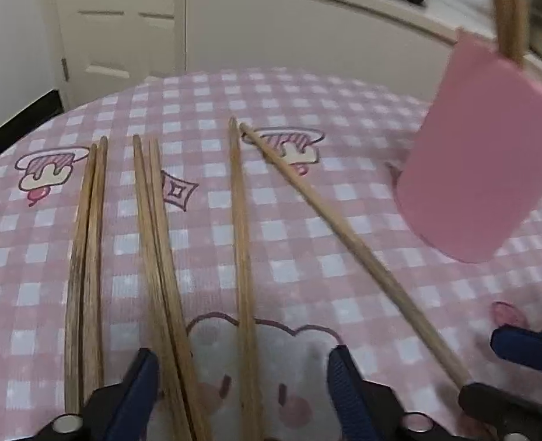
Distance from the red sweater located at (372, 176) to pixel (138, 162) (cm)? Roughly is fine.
Not in view.
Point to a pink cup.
(489, 154)
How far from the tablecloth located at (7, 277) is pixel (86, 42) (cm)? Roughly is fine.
Approximately 140 centimeters.
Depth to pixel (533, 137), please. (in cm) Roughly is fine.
Approximately 12 centimeters.
